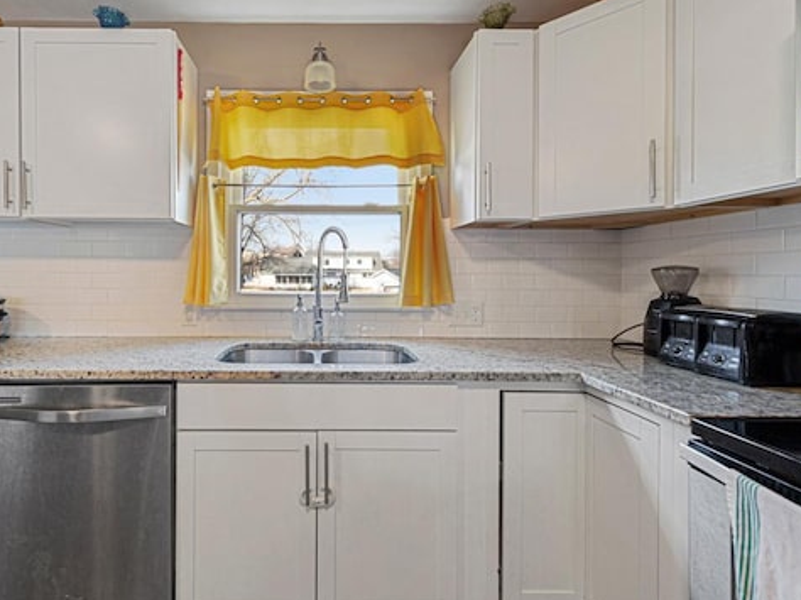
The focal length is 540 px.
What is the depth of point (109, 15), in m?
2.156
